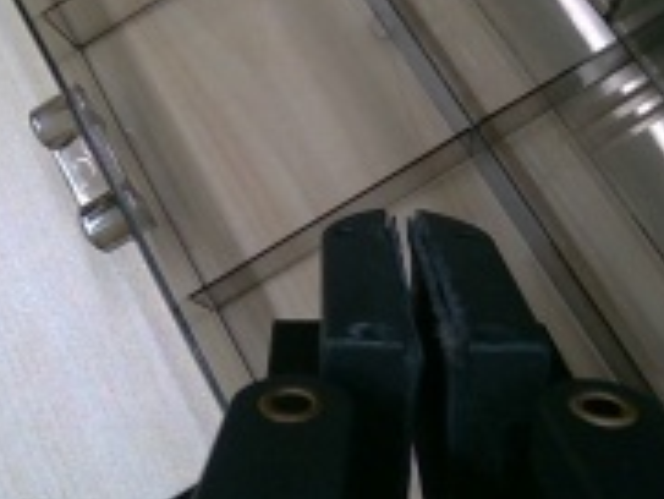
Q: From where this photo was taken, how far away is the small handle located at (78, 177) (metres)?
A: 0.167 metres
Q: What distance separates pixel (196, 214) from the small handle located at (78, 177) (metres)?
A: 0.026 metres
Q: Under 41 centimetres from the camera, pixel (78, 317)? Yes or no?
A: Yes
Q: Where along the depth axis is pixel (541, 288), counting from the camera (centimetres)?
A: 16.7 centimetres
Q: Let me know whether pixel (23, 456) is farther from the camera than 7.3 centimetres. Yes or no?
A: Yes
